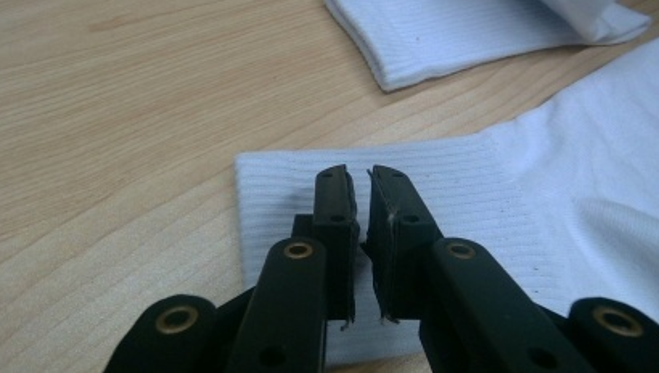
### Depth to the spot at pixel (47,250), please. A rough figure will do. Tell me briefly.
The depth is 11 cm.

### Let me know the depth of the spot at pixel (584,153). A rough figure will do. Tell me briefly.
Close to 14 cm.

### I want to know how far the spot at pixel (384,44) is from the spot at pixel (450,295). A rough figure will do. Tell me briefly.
Close to 13 cm.

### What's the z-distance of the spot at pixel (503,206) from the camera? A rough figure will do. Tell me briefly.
12 cm from the camera.

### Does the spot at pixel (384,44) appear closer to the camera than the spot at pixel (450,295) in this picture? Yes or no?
No.

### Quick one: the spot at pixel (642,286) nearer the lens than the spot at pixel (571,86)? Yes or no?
Yes.

